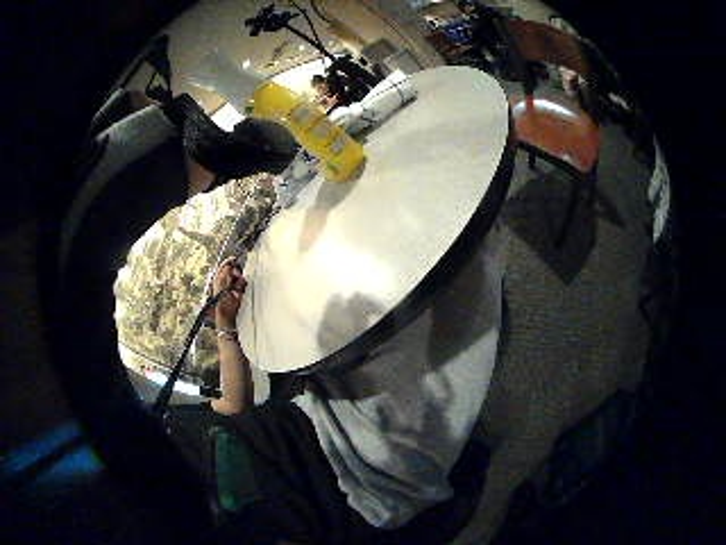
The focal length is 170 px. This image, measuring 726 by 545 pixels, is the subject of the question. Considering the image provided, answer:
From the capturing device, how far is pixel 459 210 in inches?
2.83

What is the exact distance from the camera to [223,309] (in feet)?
1.006

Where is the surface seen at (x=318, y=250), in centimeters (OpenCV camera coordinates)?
(-4.7, -1.1, 15.9)

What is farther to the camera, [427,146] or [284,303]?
[284,303]

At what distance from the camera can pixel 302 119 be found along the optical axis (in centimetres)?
13.4

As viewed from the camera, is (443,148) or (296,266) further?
(296,266)

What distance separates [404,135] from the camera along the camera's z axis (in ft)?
0.481

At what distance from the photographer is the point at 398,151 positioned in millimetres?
140

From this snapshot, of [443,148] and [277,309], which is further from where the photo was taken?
[277,309]

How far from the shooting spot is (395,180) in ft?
0.397

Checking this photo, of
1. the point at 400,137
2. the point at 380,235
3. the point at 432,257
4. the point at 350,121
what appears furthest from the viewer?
the point at 350,121

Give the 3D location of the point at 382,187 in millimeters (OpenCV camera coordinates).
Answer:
(11, -60, 130)

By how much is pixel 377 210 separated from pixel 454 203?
0.192 feet

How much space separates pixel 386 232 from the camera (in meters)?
0.104

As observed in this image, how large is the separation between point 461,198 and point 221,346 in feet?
1.542

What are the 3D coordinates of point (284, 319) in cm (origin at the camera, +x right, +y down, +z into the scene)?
(-8.3, 5.6, 15.4)

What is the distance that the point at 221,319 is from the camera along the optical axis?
299mm

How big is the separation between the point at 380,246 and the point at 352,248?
2.6 cm

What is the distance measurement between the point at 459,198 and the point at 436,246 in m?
0.027

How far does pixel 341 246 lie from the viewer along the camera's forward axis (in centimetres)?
13.5

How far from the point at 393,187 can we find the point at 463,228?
0.070 meters

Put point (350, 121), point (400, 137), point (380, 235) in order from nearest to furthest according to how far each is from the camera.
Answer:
point (380, 235) → point (400, 137) → point (350, 121)
